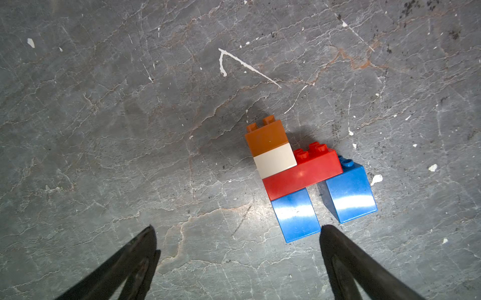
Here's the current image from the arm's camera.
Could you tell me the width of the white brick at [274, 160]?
approximately 1.9 cm
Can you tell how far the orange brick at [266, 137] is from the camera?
approximately 13.6 cm
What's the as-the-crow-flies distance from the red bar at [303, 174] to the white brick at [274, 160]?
approximately 2.5 cm
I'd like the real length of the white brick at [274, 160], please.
approximately 3.1 cm
